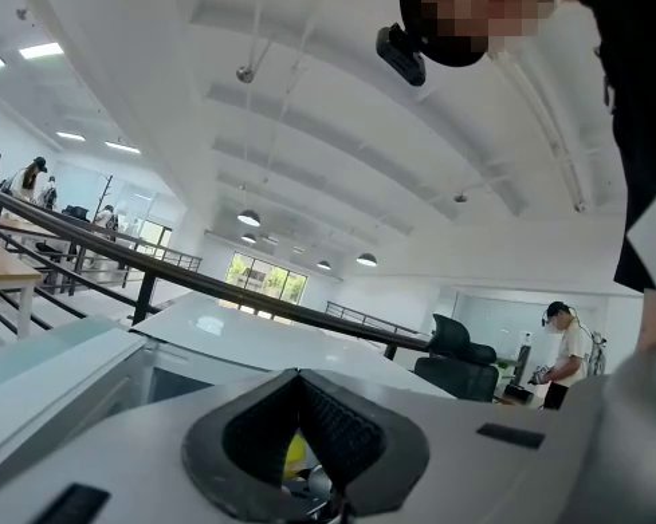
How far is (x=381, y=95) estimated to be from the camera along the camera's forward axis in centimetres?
233.2

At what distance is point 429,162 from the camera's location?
3.258m

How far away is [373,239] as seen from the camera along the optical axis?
21.596 feet

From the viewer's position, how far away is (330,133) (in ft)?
10.754

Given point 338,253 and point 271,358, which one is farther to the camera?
point 338,253

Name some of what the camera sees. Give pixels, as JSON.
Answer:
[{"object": "person", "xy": [565, 350]}]

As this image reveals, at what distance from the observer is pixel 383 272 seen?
20.388 ft

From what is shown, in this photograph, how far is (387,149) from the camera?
333.1 centimetres

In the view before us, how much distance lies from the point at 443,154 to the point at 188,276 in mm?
3792

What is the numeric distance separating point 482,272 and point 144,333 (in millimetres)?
5058

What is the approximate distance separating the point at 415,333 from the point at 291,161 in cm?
493.3

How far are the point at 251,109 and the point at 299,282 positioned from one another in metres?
4.616

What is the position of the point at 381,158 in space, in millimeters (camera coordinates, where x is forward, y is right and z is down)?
(3605, 1031, -1930)

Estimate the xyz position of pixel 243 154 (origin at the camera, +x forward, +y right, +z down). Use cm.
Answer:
(408.7, -185.1, -248.3)

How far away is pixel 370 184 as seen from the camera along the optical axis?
4.331 m

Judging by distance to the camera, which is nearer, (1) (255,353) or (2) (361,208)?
(1) (255,353)

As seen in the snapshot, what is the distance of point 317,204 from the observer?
5.512 metres

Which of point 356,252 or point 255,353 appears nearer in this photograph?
point 255,353
